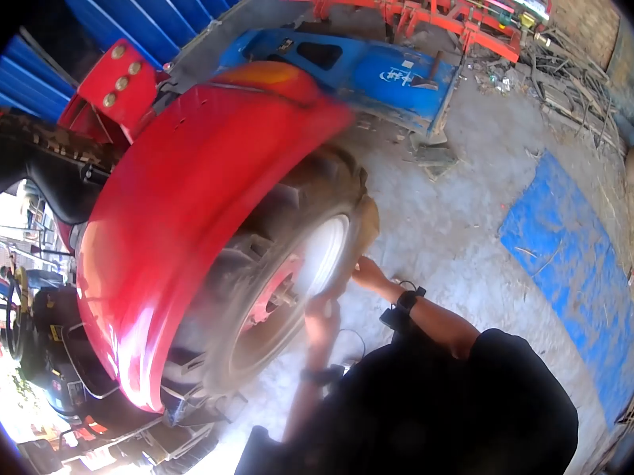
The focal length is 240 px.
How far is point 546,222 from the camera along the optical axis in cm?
123.9

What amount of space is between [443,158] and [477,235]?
1.831 ft

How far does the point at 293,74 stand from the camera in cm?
42.3

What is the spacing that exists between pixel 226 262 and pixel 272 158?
0.654 feet

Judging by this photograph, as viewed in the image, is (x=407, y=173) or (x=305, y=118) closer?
(x=305, y=118)

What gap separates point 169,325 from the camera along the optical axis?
30.0cm

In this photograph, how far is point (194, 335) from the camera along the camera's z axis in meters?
0.416

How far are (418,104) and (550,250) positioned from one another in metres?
1.498

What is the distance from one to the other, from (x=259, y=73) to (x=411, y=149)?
4.670 feet

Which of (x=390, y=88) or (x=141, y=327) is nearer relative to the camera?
(x=141, y=327)

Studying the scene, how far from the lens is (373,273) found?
1.812 feet

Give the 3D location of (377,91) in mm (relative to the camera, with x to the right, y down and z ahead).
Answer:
(327, -809, 1144)

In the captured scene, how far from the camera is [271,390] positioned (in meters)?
1.467

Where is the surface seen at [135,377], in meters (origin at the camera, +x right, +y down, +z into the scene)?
(-0.343, 0.258, 0.302)

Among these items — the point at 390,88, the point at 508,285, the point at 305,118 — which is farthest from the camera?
the point at 508,285

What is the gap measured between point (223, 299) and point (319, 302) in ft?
0.650

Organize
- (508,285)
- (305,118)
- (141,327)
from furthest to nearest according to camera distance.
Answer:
(508,285), (305,118), (141,327)

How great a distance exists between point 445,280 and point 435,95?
3.554ft

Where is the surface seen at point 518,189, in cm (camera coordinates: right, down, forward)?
(151.5, -36.6, 134.7)

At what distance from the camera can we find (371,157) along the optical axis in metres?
1.645

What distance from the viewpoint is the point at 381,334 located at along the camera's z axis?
142.9 centimetres

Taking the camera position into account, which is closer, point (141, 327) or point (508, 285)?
point (141, 327)

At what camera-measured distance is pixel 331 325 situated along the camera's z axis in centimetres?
48.0
